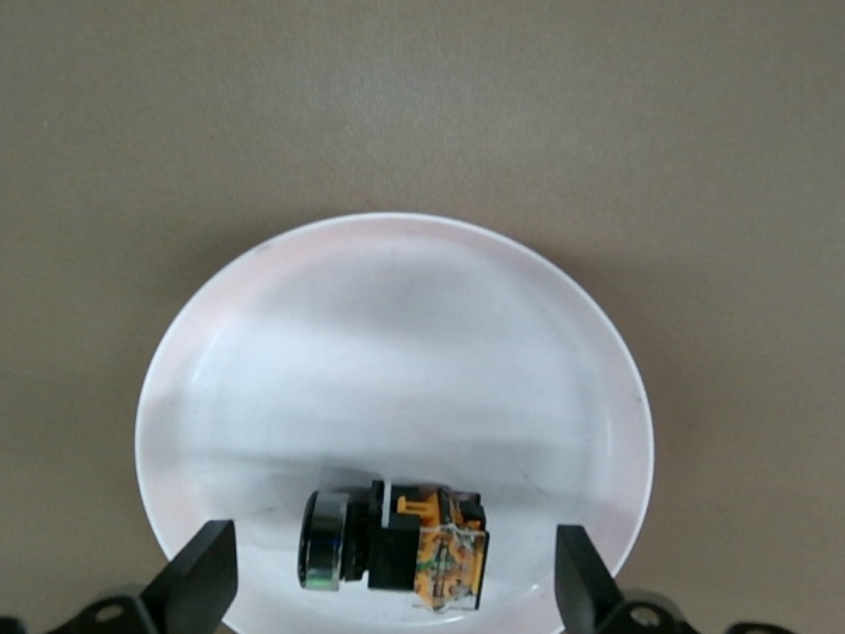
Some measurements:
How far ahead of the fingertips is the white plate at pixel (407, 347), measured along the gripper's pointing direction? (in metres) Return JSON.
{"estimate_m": 0.043}

